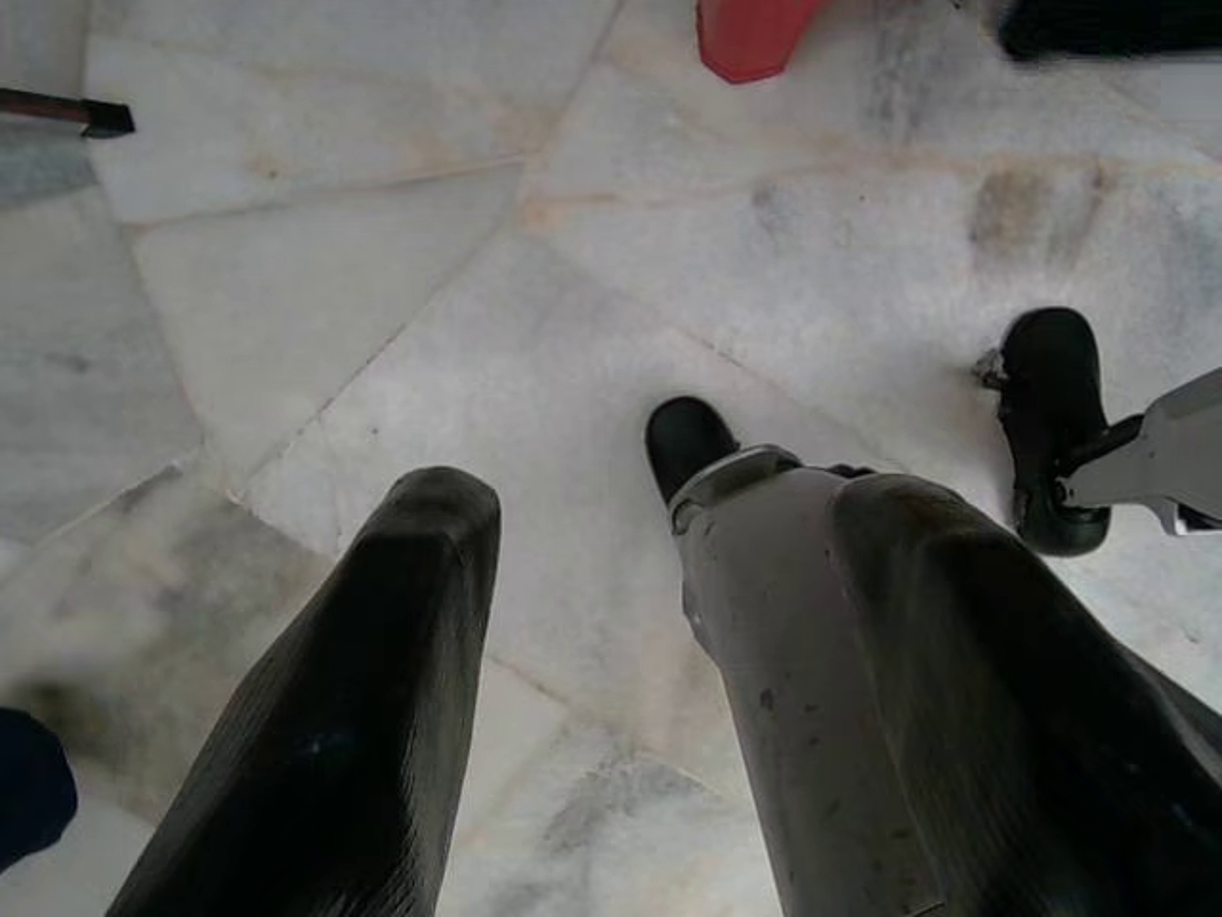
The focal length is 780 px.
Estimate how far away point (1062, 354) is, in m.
0.593
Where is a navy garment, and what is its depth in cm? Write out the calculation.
Pixel: (35, 774)
Edges: (39, 723), (39, 851)
Apparent size = 851 - 723 = 128 px
Actual size ≈ 10.2 cm
Distance from the camera = focal length * actual size / apparent size = 780 * 10.2 / 128 = 62.2 cm
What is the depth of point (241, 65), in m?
0.606
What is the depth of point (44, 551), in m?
0.656
